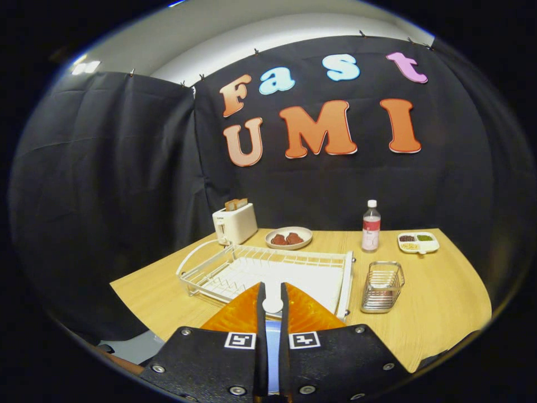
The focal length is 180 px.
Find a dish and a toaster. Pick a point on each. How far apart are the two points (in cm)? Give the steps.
Dish: pixel (300, 231), depth ≈ 77.1 cm
Toaster: pixel (235, 223), depth ≈ 70.4 cm
Offset in the image plane ≈ 26.8 cm
Depth offset = 77.1 - 70.4 = 6.7 cm
Total distance = √(offset in the image plane² + depth offset²) = √(26.8² + 6.7²) = 27.6 cm
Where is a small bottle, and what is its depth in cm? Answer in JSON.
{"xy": [371, 217], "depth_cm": 50.4}
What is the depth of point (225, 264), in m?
0.546
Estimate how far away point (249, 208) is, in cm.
80.2
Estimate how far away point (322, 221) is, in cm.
87.8
